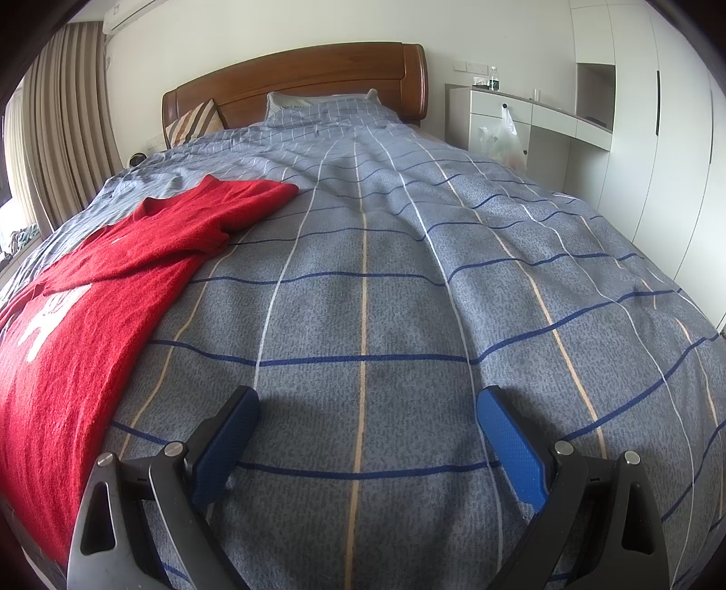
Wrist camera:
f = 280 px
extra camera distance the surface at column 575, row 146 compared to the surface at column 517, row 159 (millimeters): 224
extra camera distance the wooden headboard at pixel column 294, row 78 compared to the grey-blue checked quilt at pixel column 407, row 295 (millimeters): 1076
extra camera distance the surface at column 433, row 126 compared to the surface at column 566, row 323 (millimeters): 1492
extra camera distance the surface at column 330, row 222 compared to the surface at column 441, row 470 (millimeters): 130
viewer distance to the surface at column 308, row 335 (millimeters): 123
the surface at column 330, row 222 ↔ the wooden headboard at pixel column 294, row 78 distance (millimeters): 1748
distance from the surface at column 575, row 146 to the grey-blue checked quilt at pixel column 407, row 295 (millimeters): 2603
